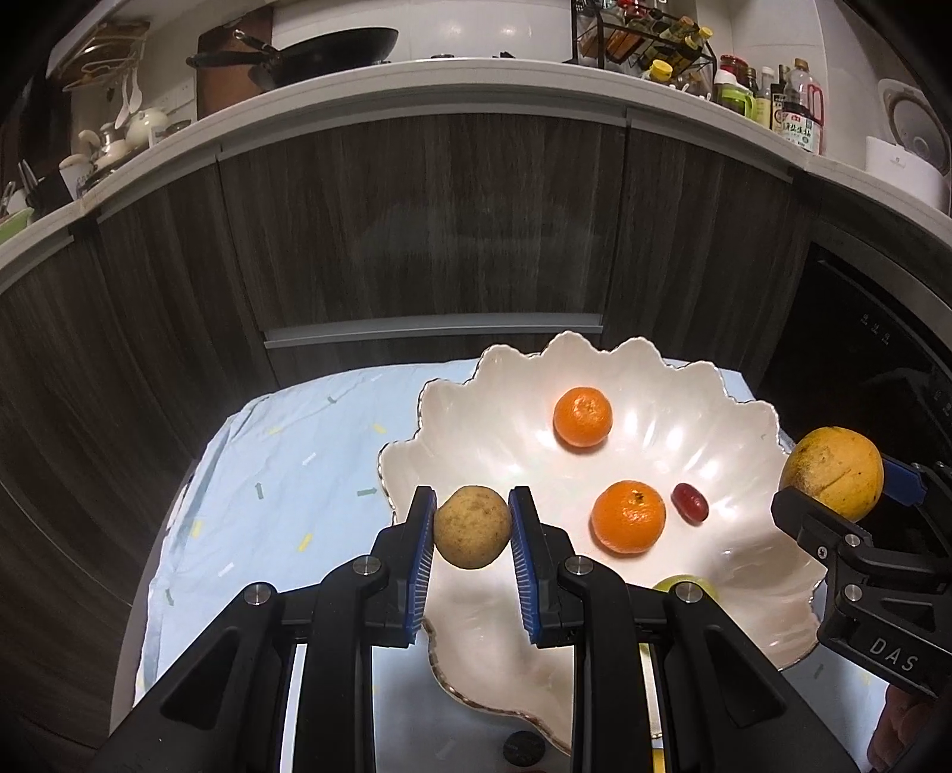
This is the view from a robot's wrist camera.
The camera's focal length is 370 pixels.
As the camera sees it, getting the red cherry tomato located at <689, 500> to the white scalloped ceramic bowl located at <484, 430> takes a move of 142mm left, 48mm up and 43mm forward.
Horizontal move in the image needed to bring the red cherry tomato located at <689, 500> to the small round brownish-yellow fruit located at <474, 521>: left.
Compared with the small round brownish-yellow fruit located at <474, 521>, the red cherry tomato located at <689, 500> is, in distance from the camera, farther.
